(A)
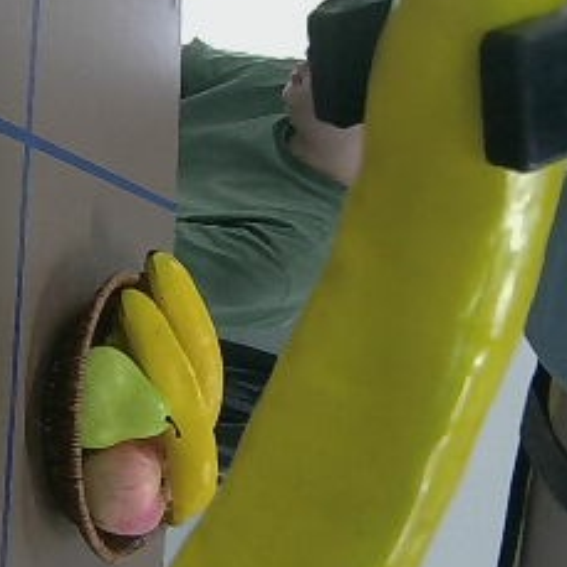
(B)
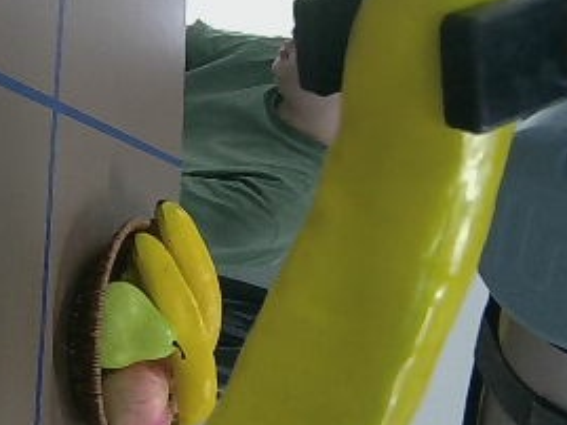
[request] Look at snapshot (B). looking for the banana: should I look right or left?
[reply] left
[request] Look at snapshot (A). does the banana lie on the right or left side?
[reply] left
